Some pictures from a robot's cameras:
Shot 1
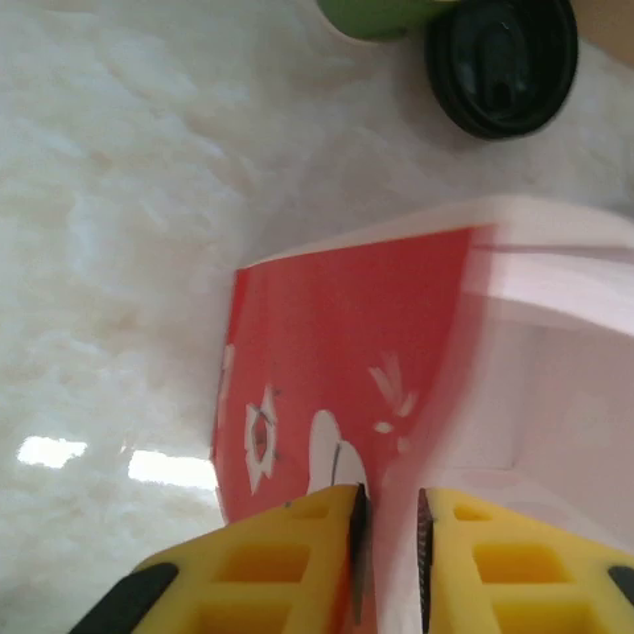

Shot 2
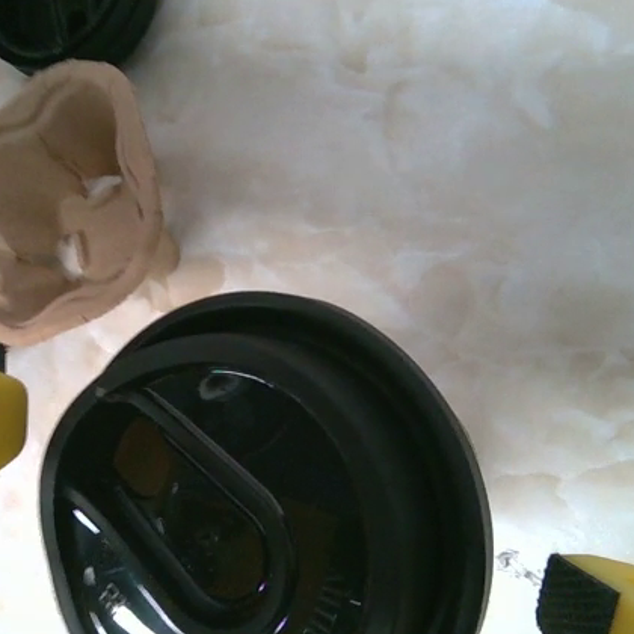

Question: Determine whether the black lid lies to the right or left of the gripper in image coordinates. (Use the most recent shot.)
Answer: Left

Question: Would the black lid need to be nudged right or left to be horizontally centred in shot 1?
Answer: Left

